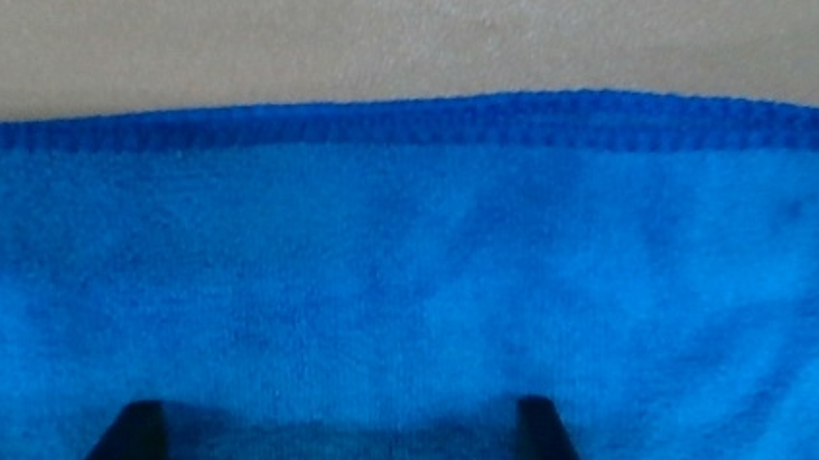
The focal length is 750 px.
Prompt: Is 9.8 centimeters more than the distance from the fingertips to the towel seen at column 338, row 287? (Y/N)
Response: Y

